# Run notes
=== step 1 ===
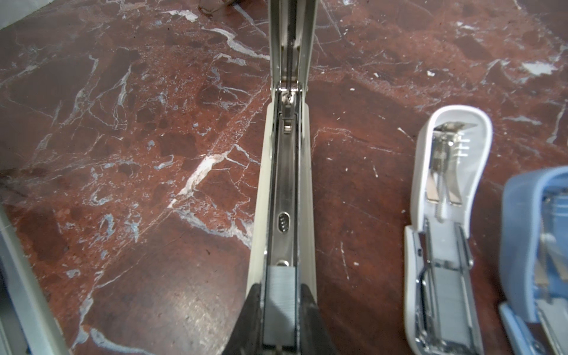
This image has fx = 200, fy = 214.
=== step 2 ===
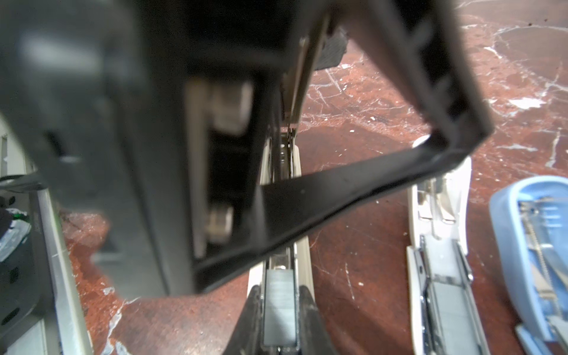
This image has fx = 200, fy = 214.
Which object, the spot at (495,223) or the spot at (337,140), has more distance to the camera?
The spot at (337,140).
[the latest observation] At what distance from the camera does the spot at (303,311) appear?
About 66 mm.
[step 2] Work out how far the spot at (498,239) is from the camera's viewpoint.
About 92 mm.
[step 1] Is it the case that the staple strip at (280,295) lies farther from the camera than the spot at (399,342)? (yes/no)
No.
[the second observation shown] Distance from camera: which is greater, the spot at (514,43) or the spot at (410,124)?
The spot at (514,43).
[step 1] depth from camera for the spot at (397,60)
About 173 mm.
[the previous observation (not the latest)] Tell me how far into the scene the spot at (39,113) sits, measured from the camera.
About 192 mm.
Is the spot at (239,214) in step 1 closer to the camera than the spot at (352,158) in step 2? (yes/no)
Yes.
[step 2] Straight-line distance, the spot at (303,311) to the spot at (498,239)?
About 98 mm.
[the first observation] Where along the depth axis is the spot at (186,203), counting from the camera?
About 137 mm.
